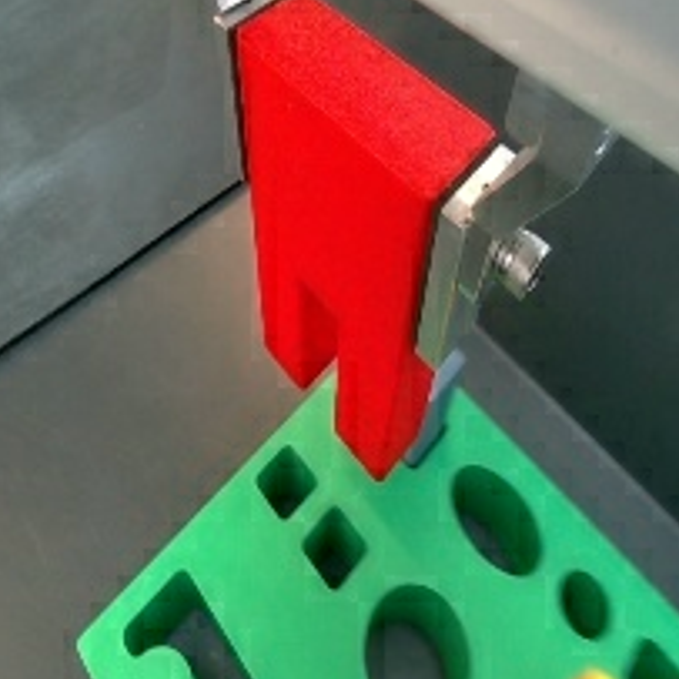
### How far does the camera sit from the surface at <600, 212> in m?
Approximately 0.331 m.

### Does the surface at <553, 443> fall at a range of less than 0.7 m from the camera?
yes

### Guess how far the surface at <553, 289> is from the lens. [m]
I'd estimate 0.369 m.

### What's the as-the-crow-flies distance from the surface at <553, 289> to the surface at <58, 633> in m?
They're about 0.357 m apart.

